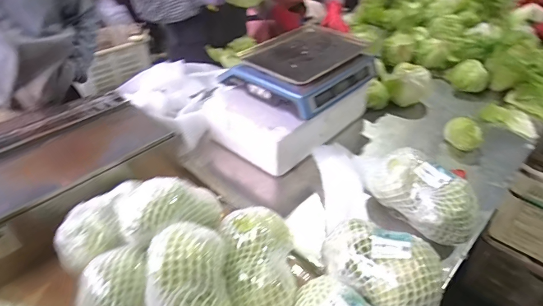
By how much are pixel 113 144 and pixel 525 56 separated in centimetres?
127.8

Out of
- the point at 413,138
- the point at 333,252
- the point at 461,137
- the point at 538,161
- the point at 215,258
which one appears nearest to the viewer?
the point at 215,258

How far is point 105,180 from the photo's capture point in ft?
2.48

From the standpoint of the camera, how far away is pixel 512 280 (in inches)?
50.54

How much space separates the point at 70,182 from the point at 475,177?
95.5 centimetres

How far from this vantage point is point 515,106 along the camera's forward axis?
110.4cm

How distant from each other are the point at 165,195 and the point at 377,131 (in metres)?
0.67

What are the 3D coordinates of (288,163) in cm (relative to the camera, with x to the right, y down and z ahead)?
(4.3, 2.6, 86.0)

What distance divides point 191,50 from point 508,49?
3.774 ft

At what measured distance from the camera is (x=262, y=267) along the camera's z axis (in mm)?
565

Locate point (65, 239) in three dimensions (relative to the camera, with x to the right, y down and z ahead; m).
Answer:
(-0.373, 0.157, 0.635)

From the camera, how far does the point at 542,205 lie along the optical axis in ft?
3.51

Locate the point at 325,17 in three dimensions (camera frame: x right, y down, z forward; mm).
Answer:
(257, -639, 1660)

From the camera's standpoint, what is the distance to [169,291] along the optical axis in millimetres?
502

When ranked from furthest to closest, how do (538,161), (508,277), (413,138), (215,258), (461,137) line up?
1. (538,161)
2. (508,277)
3. (413,138)
4. (461,137)
5. (215,258)

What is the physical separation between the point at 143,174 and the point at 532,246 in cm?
129.5

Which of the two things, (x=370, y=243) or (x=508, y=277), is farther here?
(x=508, y=277)

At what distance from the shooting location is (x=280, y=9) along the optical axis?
1.57m

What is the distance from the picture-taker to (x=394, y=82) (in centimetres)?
109.0

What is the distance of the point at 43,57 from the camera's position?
977 millimetres

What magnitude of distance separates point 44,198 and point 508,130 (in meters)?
1.21

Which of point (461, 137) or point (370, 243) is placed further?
point (461, 137)

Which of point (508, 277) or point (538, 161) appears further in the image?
point (538, 161)
